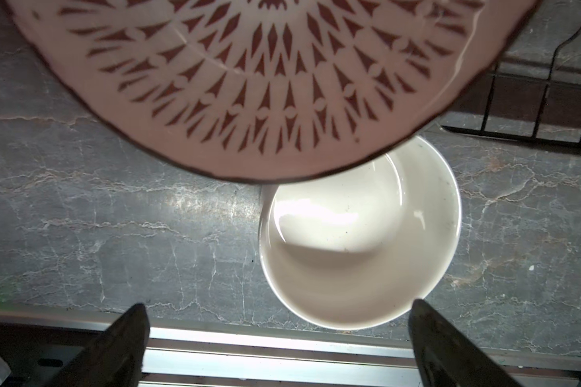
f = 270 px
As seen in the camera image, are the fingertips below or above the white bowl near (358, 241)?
below

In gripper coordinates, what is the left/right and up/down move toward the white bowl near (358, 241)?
58 millimeters right, 43 millimeters down

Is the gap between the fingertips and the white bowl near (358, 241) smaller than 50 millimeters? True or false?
false

